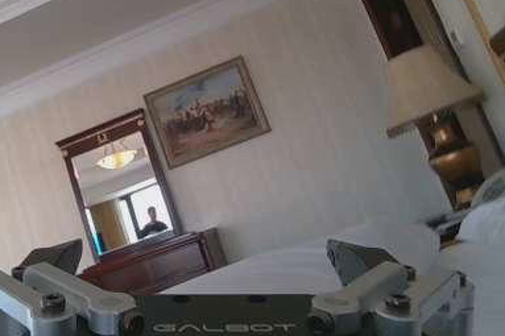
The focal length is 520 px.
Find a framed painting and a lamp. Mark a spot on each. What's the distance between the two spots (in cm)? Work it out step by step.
Framed painting: pixel (206, 113), depth ≈ 380.1 cm
Lamp: pixel (422, 88), depth ≈ 219.6 cm
Difference across the image ≈ 84.7 cm
Depth difference = 380.1 - 219.6 = 160.5 cm
Straight-line distance = √(difference across the image² + depth difference²) = √(84.7² + 160.5²) = 181.5 cm
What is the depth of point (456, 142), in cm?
219.0
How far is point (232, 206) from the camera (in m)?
3.685
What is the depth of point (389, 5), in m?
3.417
